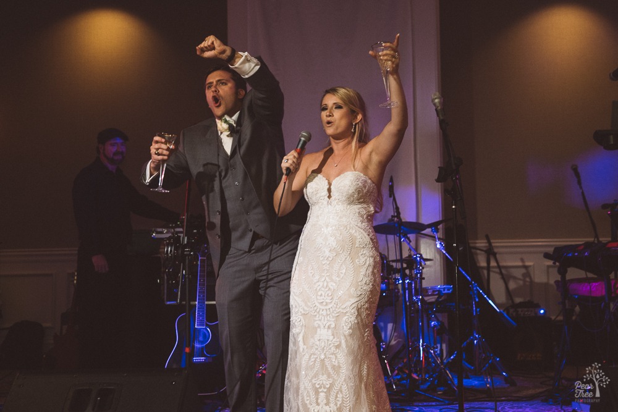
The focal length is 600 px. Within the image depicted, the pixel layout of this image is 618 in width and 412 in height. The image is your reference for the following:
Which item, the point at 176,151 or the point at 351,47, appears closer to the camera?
the point at 176,151

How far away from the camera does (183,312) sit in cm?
478

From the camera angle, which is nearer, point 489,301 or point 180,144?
point 180,144

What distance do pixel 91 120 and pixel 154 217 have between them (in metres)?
1.61

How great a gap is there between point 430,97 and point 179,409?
3983mm

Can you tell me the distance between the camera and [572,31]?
6520mm

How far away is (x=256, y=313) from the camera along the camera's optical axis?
3.08 meters

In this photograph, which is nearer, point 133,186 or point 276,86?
point 276,86

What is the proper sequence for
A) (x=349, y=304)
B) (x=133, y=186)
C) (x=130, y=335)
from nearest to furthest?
(x=349, y=304) → (x=130, y=335) → (x=133, y=186)

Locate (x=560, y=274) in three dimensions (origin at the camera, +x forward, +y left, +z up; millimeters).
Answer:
(4441, -1875, -511)

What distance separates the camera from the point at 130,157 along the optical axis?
21.0 feet

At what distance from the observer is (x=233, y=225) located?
3.09 metres

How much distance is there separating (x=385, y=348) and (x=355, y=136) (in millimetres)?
2584

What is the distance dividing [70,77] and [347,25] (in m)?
3.09

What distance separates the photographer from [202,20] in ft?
21.3

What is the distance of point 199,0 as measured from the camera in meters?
6.53

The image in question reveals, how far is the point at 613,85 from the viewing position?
6.52m

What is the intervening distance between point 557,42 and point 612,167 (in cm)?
148

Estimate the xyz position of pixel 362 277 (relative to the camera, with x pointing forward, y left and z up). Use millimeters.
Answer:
(2828, -254, -340)

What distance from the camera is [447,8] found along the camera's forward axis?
21.2 ft

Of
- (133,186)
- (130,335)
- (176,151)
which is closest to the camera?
(176,151)

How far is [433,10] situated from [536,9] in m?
1.62

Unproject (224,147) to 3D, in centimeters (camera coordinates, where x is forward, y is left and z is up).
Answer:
(316, 45, 31)
